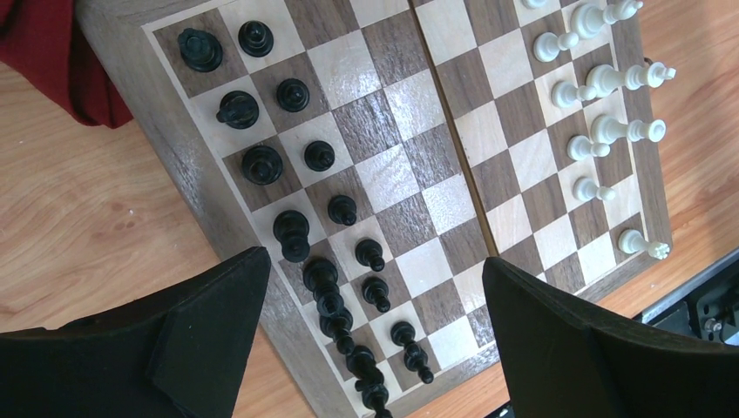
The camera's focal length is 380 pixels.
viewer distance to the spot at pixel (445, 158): 217 mm
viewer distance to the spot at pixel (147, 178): 200 mm
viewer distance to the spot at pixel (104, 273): 205 mm
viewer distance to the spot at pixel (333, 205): 200 mm
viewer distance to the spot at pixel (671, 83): 285 mm
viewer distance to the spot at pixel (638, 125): 218 mm
